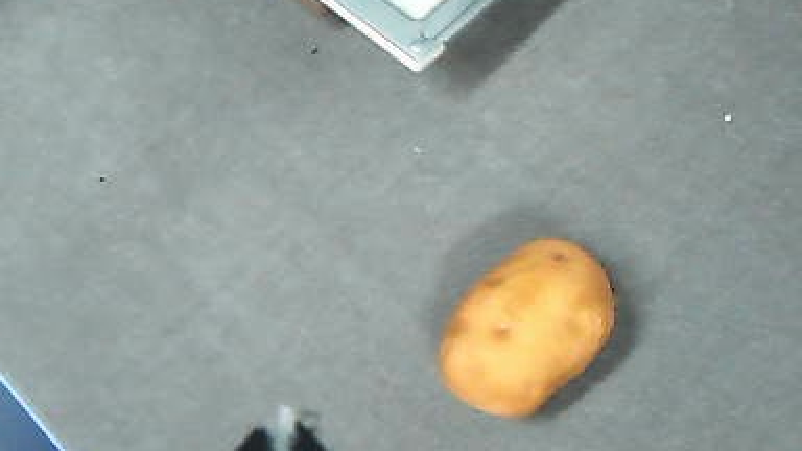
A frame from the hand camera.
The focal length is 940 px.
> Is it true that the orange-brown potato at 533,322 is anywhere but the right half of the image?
no
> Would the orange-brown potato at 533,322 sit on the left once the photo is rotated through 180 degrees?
yes
